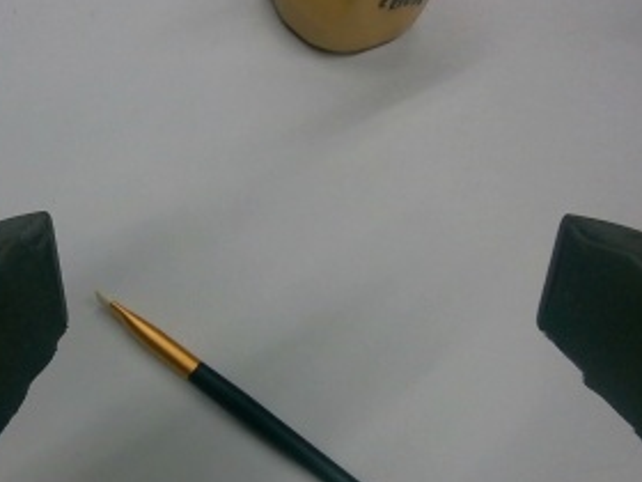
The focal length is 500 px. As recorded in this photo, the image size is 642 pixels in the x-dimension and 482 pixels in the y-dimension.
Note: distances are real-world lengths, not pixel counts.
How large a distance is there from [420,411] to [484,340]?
0.041m

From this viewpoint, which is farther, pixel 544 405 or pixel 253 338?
pixel 544 405

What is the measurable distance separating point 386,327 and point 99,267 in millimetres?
106

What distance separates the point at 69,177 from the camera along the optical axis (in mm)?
179

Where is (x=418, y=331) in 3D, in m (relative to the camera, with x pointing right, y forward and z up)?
(0.036, 0.191, -0.034)

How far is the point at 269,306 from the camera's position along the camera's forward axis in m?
0.178

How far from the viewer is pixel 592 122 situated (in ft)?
0.911

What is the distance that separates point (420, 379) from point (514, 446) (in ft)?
0.128

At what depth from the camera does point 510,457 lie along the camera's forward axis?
0.178 m

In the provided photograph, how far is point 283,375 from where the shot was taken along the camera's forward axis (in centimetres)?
16.8

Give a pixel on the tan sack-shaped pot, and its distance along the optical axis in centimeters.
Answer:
(351,10), 22.3 centimeters

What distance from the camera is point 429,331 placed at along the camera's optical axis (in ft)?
0.632

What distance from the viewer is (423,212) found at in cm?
21.9

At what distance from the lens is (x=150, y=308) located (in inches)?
6.51

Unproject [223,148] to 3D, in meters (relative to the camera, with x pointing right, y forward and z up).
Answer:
(-0.041, 0.205, 0.039)

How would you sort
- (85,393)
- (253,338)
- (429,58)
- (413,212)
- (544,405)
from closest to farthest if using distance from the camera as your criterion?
(85,393), (253,338), (544,405), (413,212), (429,58)

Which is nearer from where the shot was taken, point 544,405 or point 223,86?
point 544,405

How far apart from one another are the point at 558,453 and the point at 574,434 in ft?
0.035
